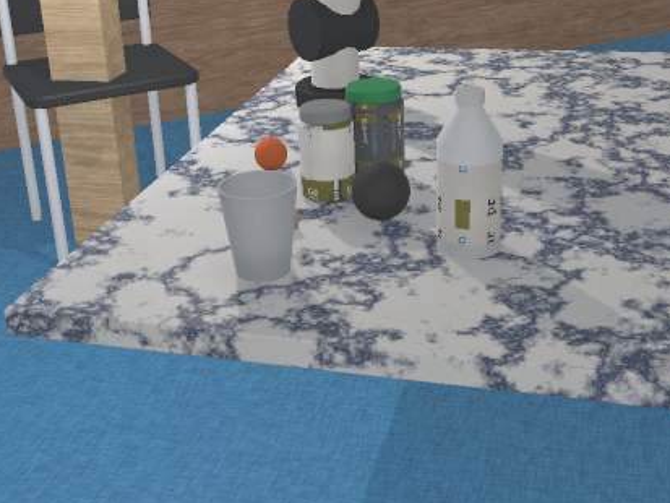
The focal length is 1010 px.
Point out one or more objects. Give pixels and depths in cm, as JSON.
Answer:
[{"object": "ball", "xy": [271, 153], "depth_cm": 128.0}, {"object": "jar", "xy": [326, 150], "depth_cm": 116.1}, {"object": "bottle", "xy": [469, 179], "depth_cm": 100.7}, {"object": "cup", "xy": [260, 223], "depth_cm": 97.9}]

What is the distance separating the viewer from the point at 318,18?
4.748 ft

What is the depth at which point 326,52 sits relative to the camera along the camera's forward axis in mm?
1482

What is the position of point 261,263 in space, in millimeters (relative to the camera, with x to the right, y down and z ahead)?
(-73, 12, 1004)

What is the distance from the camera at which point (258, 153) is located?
4.216ft

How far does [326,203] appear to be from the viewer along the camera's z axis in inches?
47.08

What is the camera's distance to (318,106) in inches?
46.14

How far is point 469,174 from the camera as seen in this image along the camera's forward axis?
1.00 metres

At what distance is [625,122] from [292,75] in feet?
1.92

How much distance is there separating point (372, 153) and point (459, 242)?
22.6cm

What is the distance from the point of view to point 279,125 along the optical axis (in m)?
1.48

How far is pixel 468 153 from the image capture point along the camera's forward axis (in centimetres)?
99.6

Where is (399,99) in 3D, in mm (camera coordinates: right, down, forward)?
(78, -184, 1216)

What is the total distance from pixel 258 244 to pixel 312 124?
0.722 feet

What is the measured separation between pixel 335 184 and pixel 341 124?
0.235 ft
